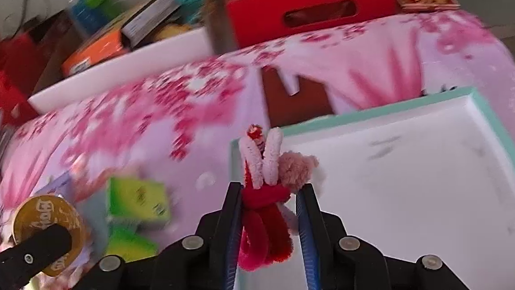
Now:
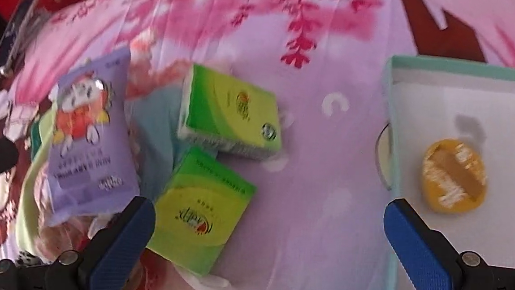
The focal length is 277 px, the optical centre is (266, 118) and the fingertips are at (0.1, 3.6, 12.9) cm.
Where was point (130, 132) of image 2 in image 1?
[82, 223]
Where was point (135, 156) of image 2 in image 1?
[88, 236]
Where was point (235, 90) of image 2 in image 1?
[136, 188]
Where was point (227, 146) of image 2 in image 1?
[137, 222]
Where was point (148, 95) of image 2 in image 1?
[89, 197]
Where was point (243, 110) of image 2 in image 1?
[141, 199]
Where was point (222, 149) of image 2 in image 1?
[136, 224]
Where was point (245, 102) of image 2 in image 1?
[142, 194]
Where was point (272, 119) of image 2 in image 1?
[162, 201]
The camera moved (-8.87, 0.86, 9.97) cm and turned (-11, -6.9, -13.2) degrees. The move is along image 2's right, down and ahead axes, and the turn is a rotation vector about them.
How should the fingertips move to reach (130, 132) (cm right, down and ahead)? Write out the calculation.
Same point in image 1: (82, 223)
Lens distortion: too large to triangulate
Depth: about 15.6 cm
Right of the camera: about -8.4 cm
Down from the camera: about 0.9 cm
Offset = (right, down, depth) - fingertips = (-8.4, 0.9, 15.6) - (0.1, 3.6, 12.9) = (-8.5, -2.7, 2.7) cm
Between the fingers? no
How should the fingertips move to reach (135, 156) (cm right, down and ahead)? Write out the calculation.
Same point in image 1: (88, 236)
Lens distortion: too large to triangulate
Depth: about 15.9 cm
Right of the camera: about -8.3 cm
Down from the camera: about 2.4 cm
Offset = (right, down, depth) - fingertips = (-8.3, 2.4, 15.9) - (0.1, 3.6, 12.9) = (-8.4, -1.2, 3.0) cm
Between the fingers? no
